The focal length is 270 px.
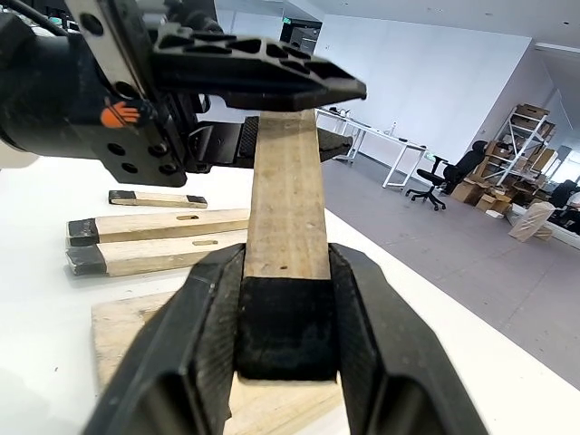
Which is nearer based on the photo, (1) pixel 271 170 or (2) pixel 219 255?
(2) pixel 219 255

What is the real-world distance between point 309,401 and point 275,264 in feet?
0.547

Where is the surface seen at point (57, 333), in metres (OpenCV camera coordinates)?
(-0.171, 0.075, 0.202)

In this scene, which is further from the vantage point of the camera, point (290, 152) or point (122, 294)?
point (122, 294)

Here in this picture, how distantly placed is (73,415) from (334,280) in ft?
0.624

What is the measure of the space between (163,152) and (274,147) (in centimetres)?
5.0

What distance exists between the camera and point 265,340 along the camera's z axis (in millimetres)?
75

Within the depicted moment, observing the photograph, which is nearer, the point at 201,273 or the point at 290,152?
the point at 201,273

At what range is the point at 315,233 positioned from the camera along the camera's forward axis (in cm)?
9.8

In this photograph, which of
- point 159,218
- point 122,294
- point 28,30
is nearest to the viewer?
point 28,30

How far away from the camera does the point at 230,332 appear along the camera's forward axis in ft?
0.231

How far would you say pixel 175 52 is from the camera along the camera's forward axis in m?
0.108

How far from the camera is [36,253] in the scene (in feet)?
0.854

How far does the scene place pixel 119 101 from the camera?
0.351 feet

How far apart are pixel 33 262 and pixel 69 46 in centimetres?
22.5

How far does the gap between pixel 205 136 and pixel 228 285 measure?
10.8cm

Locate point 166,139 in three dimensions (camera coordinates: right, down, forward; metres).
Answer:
(-0.053, -0.041, 0.120)

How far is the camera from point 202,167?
0.499ft

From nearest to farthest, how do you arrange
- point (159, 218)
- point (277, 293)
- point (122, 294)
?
point (277, 293) → point (122, 294) → point (159, 218)

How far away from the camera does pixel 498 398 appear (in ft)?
0.937

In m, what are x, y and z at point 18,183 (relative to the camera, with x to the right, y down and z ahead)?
(-0.341, -0.062, 0.343)

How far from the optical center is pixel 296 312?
7.9cm

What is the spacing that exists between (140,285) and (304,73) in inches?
9.59
